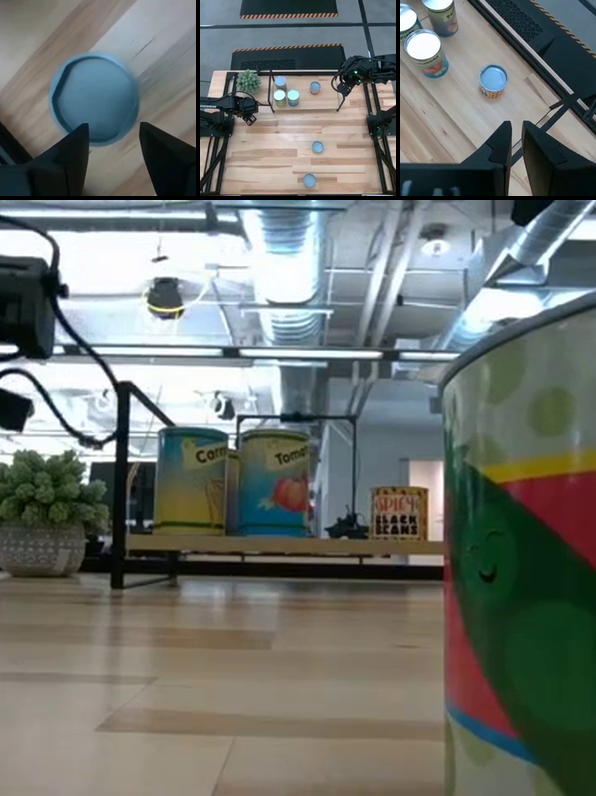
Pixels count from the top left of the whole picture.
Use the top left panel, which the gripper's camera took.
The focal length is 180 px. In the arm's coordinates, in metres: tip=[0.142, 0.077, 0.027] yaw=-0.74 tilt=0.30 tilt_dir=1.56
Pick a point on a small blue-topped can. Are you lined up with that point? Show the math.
Small blue-topped can: pixel (93, 98)
Spot straight below the gripper: (117, 121)
Gap right in the picture ≈ -0.018 m
Gap up in the picture ≈ 0.017 m
Picture right, in the arm's axes = (cos(yaw), sin(yaw)) = (cos(-0.74), sin(-0.74)) = (0.738, -0.674)
Picture up, in the arm's axes = (-sin(yaw), cos(yaw)) = (0.674, 0.738)
Move = gap right × picture right + gap up × picture up = -0.018 × (0.738, -0.674) + 0.017 × (0.674, 0.738) = (-0.002, 0.025) m
New position = tip + move = (0.142, 0.077) + (-0.002, 0.025) = (0.140, 0.102) m
Length of the move = √((-0.002)² + 0.025²) = 0.025 m
Lined up (within 0.02 m)? 0.025 ≥ 0.02, so no
